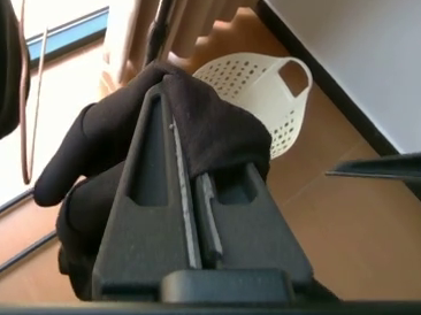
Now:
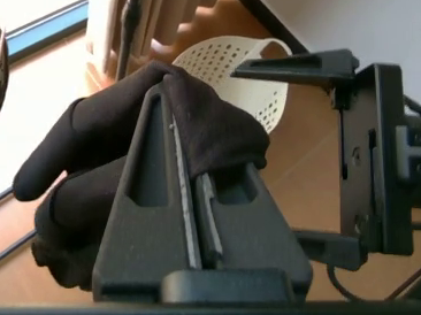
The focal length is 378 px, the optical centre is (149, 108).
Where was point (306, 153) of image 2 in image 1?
[320, 173]
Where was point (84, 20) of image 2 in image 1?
[102, 29]
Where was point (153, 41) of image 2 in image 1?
[170, 54]
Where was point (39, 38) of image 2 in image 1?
[58, 46]
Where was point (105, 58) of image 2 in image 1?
[121, 68]
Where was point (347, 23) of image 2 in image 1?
[367, 44]
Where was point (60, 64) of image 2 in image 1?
[77, 73]
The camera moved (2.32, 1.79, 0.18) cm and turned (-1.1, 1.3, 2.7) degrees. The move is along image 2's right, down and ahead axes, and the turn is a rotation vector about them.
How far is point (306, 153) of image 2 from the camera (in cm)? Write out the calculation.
Same point in image 1: (320, 173)
Lens distortion: small
With the camera's turn undone = (320, 173) rotated by (1.1, -1.3, -2.7) degrees = (312, 157)
Disparity in x = 312 - 306 = 6 px, too small to triangulate
Depth ≈ 154.9 cm
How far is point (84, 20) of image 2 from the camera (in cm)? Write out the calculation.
Same point in image 1: (102, 29)
Lens distortion: small
With the camera's turn undone = (102, 29) rotated by (1.1, -1.3, -2.7) degrees = (89, 24)
Disparity in x = 89 - 84 = 5 px, too small to triangulate
Depth ≈ 160.7 cm
